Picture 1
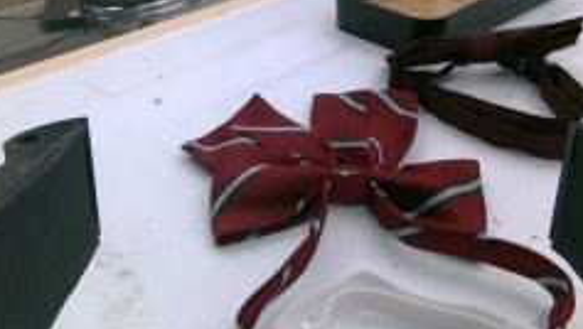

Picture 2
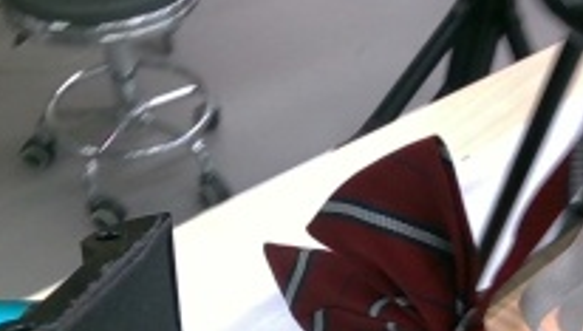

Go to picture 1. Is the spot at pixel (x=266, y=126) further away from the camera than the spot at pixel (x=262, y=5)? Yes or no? No.
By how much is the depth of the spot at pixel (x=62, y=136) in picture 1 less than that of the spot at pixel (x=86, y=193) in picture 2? 1187 mm.
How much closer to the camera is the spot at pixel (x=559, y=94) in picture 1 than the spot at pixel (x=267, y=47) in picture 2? 1430 mm.
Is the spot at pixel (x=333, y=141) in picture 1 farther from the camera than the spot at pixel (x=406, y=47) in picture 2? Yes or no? No.
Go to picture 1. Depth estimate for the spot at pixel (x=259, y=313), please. Approx. 196 mm.
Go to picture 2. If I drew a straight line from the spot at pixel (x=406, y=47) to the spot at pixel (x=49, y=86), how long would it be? Approx. 944 mm.
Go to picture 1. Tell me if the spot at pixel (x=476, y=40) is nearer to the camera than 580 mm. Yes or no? Yes.
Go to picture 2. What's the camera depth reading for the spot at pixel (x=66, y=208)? Approx. 1245 mm.
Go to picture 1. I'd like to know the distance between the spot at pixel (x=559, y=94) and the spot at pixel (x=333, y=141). Approx. 131 mm.
